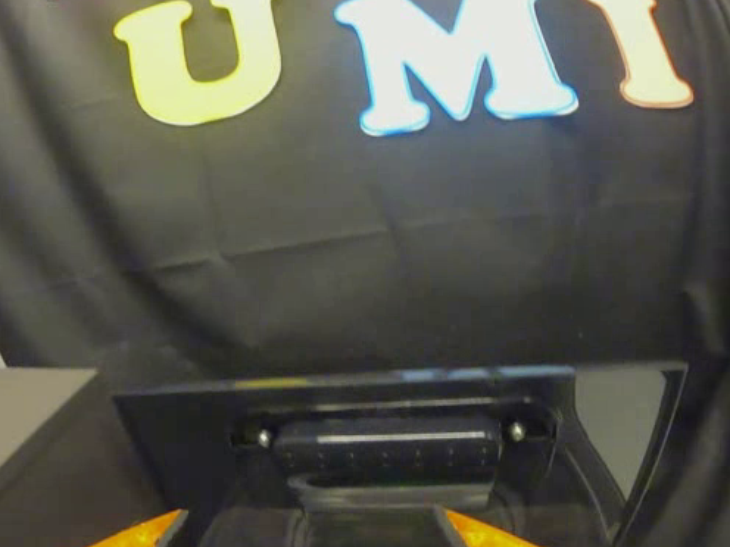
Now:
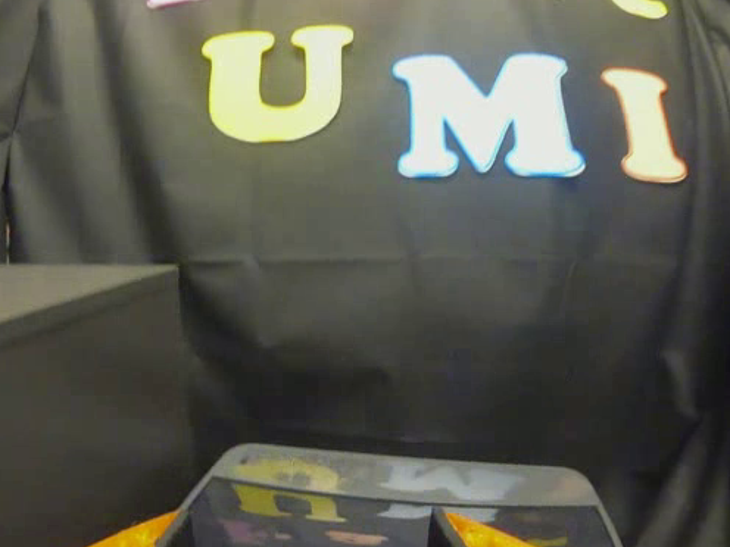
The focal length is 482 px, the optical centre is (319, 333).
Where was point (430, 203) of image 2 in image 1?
[405, 163]
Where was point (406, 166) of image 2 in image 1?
[371, 124]
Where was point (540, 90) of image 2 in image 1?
[512, 18]
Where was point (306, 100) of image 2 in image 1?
[242, 67]
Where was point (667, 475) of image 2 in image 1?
[701, 420]
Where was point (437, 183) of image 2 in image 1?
[410, 138]
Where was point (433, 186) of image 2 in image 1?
[405, 142]
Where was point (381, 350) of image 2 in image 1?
[379, 333]
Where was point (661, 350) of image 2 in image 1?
[683, 283]
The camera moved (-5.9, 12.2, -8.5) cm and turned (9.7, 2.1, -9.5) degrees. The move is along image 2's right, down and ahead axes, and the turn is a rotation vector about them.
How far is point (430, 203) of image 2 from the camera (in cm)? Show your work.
Same point in image 1: (405, 163)
Lens distortion: too large to triangulate
Depth by eye ≈ 87.5 cm
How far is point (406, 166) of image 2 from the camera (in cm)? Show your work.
Same point in image 1: (371, 124)
Lens distortion: too large to triangulate
Depth by eye ≈ 87.2 cm
